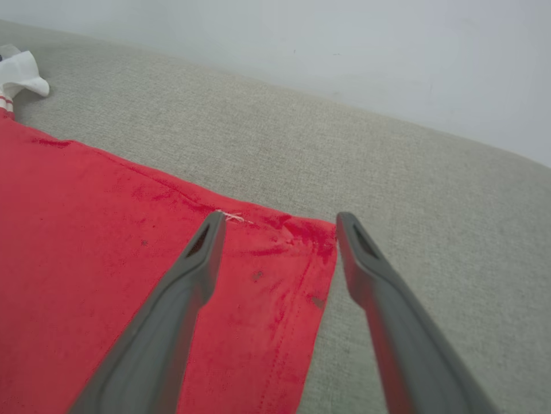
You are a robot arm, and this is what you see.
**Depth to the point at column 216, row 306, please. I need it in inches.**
6.2 inches

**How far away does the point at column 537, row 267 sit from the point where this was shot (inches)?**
8.2 inches

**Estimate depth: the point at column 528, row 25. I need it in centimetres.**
34.9 centimetres

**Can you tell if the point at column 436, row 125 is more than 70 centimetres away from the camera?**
no

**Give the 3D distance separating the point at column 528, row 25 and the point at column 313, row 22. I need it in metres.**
0.293 metres

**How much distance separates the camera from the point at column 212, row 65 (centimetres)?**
53.0 centimetres

